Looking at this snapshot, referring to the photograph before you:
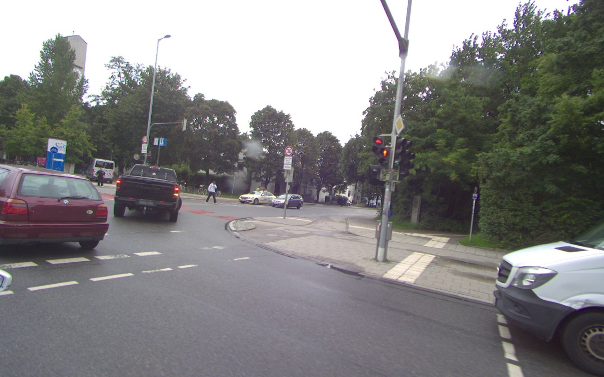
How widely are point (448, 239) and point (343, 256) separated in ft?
28.1

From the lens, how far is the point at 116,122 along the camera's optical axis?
3951 centimetres

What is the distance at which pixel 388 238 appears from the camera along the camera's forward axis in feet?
28.0

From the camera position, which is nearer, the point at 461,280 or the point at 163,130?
the point at 461,280

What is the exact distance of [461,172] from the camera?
16.9 metres

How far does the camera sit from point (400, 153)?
325 inches

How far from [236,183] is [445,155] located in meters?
32.1

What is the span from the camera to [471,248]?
42.4 ft

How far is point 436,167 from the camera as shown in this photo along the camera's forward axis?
58.3ft

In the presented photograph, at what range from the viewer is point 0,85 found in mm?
70555

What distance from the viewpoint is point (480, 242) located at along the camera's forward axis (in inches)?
545

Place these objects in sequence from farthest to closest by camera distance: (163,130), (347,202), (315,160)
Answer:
(347,202) → (315,160) → (163,130)

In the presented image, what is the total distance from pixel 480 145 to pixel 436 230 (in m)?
8.33

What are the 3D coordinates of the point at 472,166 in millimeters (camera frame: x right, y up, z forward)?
(9678, 1690, 17765)

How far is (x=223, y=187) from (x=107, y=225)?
41.1m

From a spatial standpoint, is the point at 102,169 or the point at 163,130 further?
the point at 163,130

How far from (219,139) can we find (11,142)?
25.3 m

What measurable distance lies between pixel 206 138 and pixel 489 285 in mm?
41793

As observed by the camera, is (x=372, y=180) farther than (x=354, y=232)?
Yes

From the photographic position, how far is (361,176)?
25905 millimetres

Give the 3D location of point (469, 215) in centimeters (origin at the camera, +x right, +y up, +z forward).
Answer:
(1151, -122, 2150)

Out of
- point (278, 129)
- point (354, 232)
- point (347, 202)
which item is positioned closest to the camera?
point (354, 232)

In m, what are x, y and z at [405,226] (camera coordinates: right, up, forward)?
(6.58, -1.81, 19.95)
